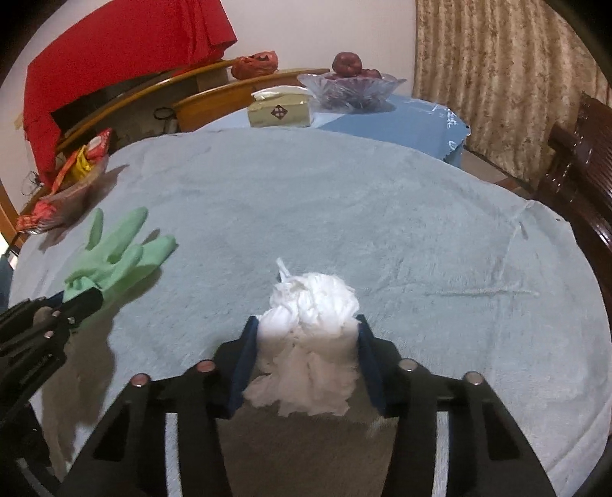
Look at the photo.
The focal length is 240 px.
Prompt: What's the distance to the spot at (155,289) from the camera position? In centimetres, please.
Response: about 16.8 cm

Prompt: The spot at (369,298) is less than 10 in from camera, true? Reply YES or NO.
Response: YES

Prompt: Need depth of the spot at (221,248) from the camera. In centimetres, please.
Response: about 18.9 cm

